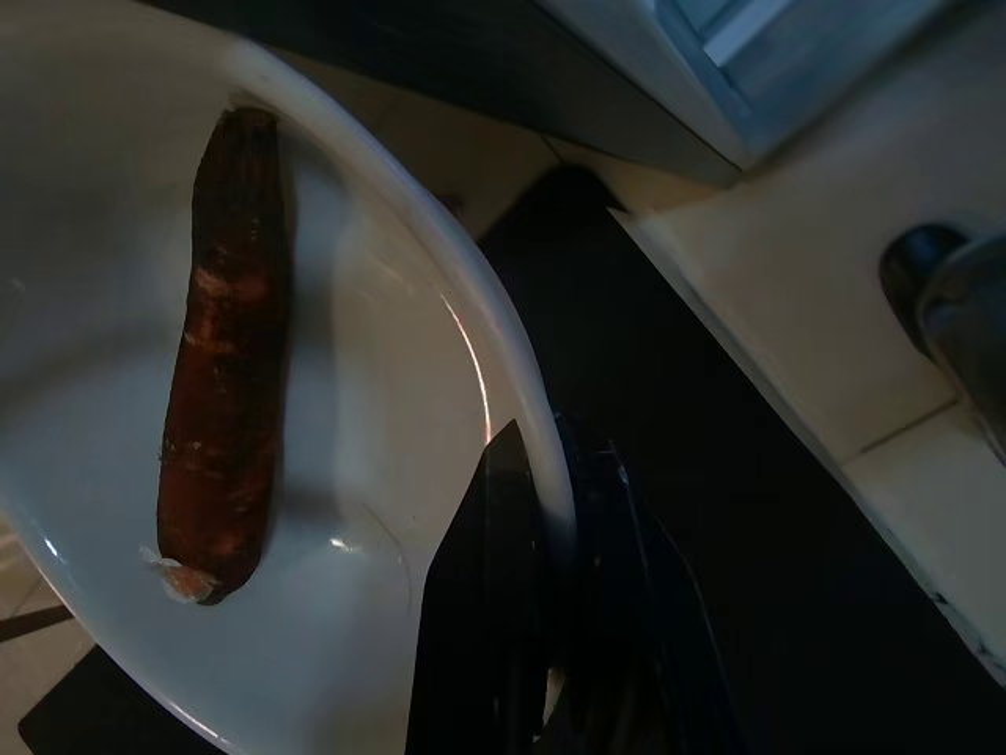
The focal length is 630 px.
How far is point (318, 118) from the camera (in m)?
0.07
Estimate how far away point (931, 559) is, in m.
0.61
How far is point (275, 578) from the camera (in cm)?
15.4
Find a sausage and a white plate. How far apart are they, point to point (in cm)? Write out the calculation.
Sausage: pixel (230, 354), depth ≈ 12.8 cm
White plate: pixel (393, 315), depth ≈ 11.7 cm
Gap in the image plane ≈ 3.6 cm
Depth gap = 12.8 - 11.7 = 1.1 cm
Total distance = √(gap in the image plane² + depth gap²) = √(3.6² + 1.1²) = 3.8 cm
